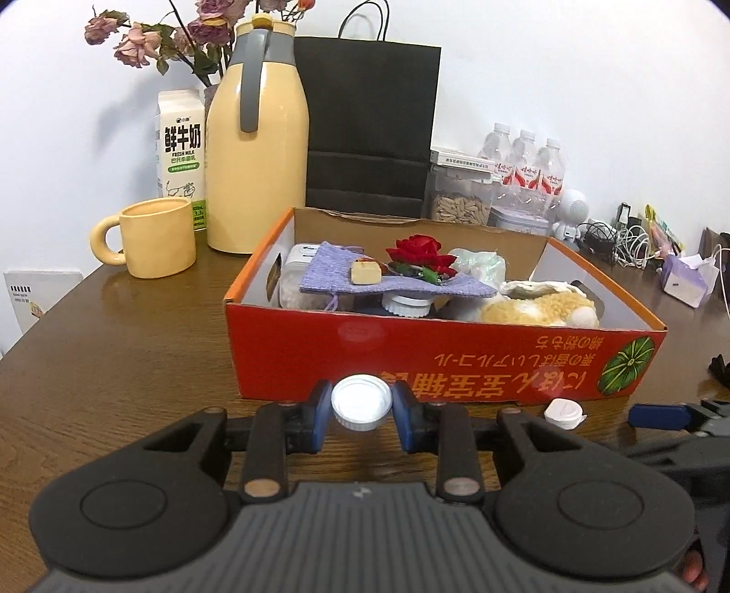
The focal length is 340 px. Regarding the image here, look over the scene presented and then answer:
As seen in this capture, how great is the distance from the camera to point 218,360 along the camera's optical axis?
235mm

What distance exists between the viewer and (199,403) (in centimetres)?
19.6

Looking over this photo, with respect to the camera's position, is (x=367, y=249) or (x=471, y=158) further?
(x=471, y=158)

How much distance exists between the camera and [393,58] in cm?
42.7

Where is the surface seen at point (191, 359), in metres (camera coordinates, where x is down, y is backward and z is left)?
(0.041, -0.233, 0.129)

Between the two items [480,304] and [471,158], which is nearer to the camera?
[480,304]

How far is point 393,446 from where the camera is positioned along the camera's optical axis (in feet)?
0.604

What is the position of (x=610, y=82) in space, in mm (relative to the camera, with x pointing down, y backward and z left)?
(-526, -509, -587)

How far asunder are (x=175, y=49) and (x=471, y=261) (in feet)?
1.732

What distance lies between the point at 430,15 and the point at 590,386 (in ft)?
2.194

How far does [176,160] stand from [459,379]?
1.577 ft

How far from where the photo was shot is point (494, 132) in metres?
0.572

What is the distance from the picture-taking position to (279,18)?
355 mm

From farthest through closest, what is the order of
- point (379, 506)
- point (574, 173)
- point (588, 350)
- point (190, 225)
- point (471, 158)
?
1. point (574, 173)
2. point (471, 158)
3. point (190, 225)
4. point (588, 350)
5. point (379, 506)

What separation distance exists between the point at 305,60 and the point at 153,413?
52.0 cm

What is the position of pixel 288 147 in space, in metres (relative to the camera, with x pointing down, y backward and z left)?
(-0.192, -0.376, 0.090)

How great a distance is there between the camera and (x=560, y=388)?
0.210m

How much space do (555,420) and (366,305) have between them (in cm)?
15.9

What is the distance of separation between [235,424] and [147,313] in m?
0.248

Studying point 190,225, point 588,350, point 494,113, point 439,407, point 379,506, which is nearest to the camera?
point 379,506

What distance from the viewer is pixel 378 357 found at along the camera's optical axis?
18.5 cm

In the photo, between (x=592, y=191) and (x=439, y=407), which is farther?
(x=592, y=191)

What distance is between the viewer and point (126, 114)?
1.665 ft
